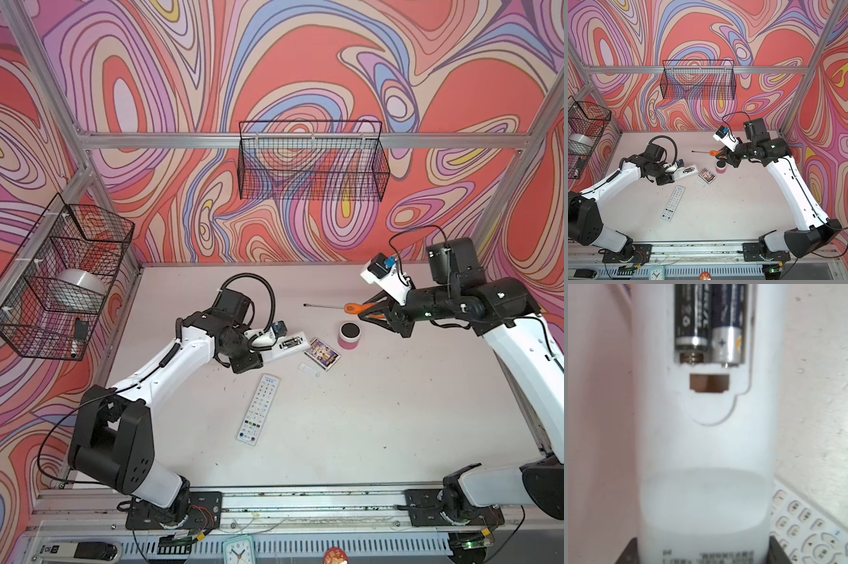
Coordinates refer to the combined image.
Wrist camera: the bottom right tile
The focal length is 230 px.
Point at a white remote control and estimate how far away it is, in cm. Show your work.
Location: (704, 440)
Edge pixels: (636, 425), (777, 425)
Size in pixels = 777 - 636 = 141 px
True size ≈ 4.2 cm
Distance = focal length * true size / size in pixels = 230 * 4.2 / 141 = 6.9 cm
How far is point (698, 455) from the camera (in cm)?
6.6
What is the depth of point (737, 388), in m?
0.07
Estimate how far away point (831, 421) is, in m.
0.19
